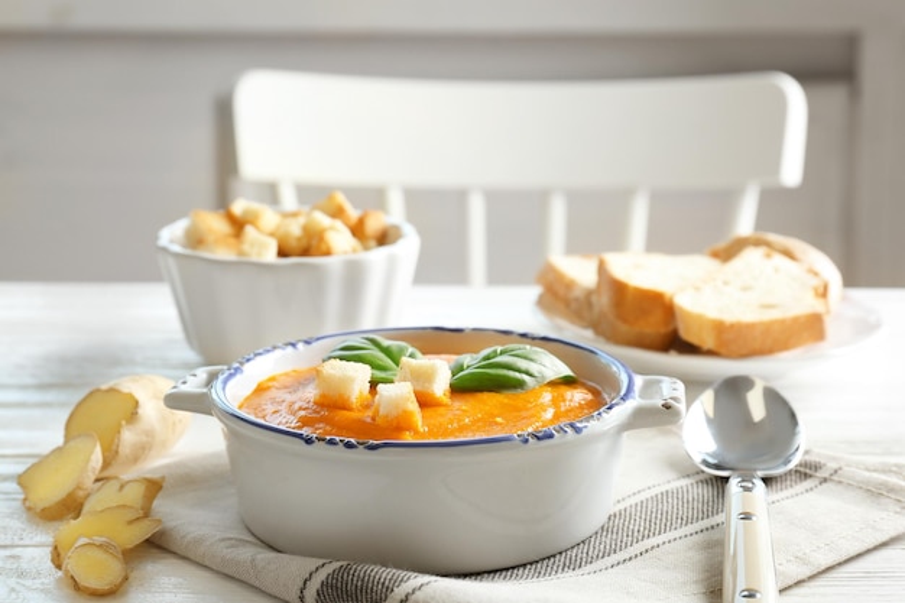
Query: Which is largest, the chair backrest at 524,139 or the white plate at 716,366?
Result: The chair backrest
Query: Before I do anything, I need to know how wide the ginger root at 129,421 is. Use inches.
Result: Approx. 1.6 inches
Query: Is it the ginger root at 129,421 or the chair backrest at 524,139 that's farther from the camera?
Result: The chair backrest
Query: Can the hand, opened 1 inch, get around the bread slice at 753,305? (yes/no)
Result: No
